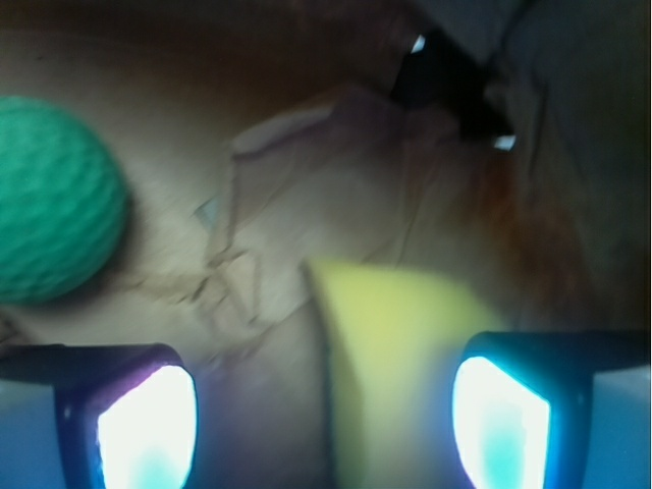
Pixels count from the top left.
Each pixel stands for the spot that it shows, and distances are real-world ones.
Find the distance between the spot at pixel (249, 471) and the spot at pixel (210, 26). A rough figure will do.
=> The Euclidean distance from the spot at pixel (249, 471) to the spot at pixel (210, 26) measures 0.12 m.
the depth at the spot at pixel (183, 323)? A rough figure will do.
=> Along the camera's viewing axis, the spot at pixel (183, 323) is 0.08 m out.
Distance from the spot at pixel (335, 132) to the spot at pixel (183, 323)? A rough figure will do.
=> The real-world distance between the spot at pixel (183, 323) and the spot at pixel (335, 132) is approximately 0.07 m.
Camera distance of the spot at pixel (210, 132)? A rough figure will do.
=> The distance from the camera to the spot at pixel (210, 132) is 0.09 m.
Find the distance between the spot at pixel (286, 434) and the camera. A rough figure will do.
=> The estimated depth of the spot at pixel (286, 434) from the camera is 0.08 m.
